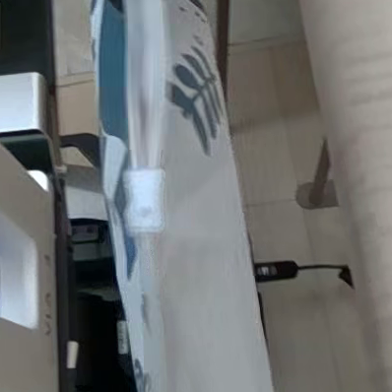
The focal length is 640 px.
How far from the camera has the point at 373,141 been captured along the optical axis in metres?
0.32

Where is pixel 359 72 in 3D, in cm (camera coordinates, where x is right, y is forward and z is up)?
(8.4, 33.4, 6.4)

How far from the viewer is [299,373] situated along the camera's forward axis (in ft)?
3.33

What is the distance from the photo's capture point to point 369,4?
0.35 meters

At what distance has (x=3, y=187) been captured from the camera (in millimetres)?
386

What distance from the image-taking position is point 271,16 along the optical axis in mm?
1290

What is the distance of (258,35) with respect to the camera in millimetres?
1281

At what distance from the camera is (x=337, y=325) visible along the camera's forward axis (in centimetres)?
103.2

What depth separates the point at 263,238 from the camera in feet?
3.75

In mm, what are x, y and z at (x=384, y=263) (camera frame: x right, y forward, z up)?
(86, 298, -31)

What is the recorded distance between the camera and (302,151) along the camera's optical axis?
118.8 cm
